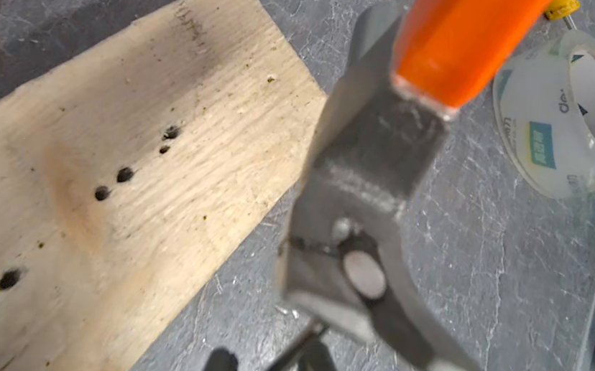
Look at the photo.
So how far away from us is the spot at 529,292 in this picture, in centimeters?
approximately 31.9 centimetres
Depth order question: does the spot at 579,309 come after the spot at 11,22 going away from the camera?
yep
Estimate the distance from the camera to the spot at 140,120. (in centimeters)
approximately 15.4 centimetres
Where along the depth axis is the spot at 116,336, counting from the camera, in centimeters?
approximately 14.0 centimetres
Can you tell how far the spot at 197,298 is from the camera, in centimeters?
approximately 19.6 centimetres
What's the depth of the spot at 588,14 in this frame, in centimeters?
approximately 47.8 centimetres
